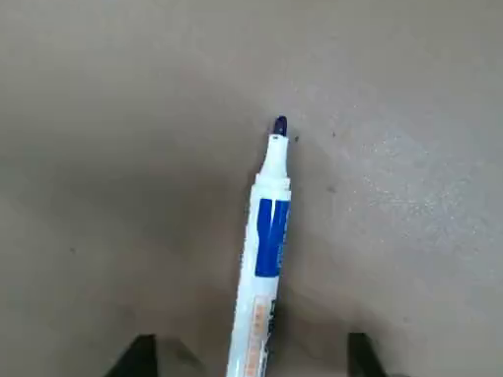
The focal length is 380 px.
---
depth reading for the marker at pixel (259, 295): 137 mm.
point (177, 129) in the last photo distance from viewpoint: 149 mm.
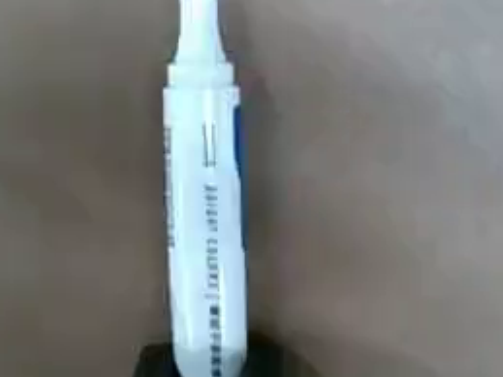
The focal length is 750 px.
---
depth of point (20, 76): 153 mm.
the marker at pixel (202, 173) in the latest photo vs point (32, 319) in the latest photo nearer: The marker at pixel (202, 173) in the latest photo.
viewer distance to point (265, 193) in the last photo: 152 mm.
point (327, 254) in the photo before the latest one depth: 145 mm.
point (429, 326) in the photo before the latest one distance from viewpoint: 142 mm.
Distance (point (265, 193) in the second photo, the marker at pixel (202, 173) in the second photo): 22 mm.
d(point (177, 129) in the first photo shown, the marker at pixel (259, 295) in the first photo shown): 70 mm.
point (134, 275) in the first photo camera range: 152 mm.
